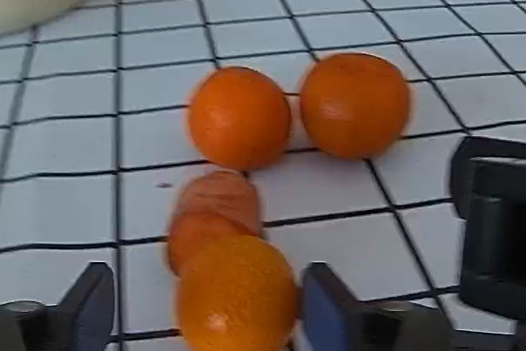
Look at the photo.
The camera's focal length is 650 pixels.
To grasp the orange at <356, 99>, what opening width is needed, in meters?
0.041
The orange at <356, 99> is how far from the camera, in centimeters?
22.9
